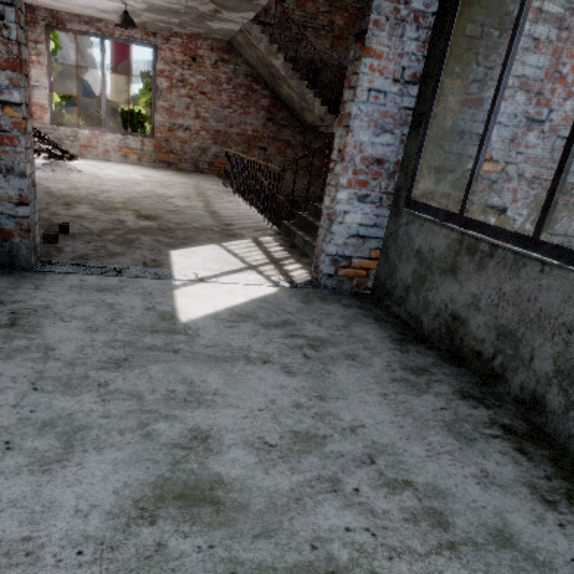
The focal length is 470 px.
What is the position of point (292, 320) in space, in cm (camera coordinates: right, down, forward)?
(4, 27, 351)

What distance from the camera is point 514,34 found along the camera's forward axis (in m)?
3.09

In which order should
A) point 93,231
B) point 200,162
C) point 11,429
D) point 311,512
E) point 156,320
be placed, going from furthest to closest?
1. point 200,162
2. point 93,231
3. point 156,320
4. point 11,429
5. point 311,512

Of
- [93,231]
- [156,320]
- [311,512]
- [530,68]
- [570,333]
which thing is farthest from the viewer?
[93,231]

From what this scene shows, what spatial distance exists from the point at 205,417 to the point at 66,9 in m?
12.7

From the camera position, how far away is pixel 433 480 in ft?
6.25

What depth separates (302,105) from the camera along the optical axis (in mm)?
12477

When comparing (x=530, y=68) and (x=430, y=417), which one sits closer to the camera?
(x=430, y=417)

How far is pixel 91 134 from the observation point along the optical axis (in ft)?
42.0

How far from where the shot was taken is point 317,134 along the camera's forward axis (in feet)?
47.1

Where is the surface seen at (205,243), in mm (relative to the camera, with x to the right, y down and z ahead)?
(-935, -449, 5445)

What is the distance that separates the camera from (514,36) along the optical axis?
3091mm

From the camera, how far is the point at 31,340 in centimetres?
257

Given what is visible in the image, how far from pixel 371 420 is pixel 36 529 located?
1.54 meters

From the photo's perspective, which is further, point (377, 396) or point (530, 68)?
point (530, 68)

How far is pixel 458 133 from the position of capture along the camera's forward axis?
427 cm

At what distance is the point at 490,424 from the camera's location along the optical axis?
8.00ft

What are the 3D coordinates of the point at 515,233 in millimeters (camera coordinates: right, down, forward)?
(1330, -285, 2870)

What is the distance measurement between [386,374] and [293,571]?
163 centimetres

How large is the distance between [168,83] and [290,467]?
510 inches

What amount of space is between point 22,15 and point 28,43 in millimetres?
10286

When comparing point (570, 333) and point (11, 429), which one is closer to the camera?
point (11, 429)

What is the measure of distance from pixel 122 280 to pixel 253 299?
1.07 meters
